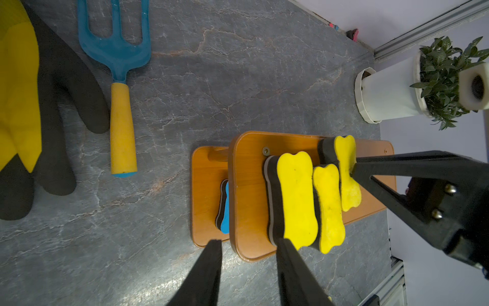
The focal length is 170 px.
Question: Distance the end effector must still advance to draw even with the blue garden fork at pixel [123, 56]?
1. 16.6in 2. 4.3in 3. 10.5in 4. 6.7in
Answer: 4. 6.7in

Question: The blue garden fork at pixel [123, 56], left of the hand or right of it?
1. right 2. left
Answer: 2. left

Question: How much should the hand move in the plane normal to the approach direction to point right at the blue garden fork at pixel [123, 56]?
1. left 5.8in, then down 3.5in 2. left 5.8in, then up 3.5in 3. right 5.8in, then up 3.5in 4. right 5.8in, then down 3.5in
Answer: 2. left 5.8in, then up 3.5in

